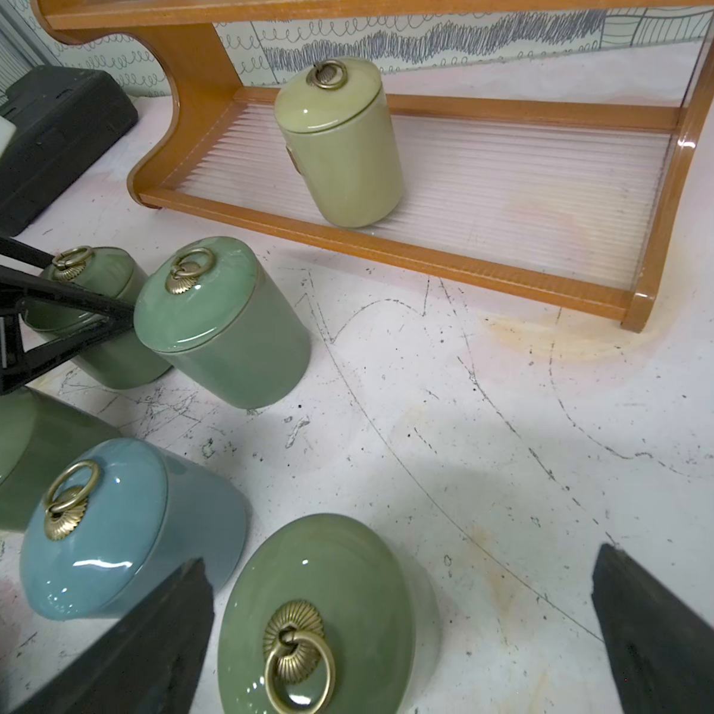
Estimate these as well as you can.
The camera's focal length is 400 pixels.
[request] What's the straight-line gap from fingertip to the sage green canister at pixel x=331, y=623?
A) 0.059m
B) 0.120m
C) 0.014m
D) 0.029m
[reply] A
[request] How far forward along the gripper's axis does the blue canister at pixel x=133, y=511 sit relative to the gripper's fingertips?
A) 0.131m
B) 0.066m
C) 0.033m
D) 0.017m
[reply] B
[request] Sideways, where's the blue canister at pixel x=133, y=511 compared to the fingertips?
A) 0.120m to the right
B) 0.120m to the left
[reply] B
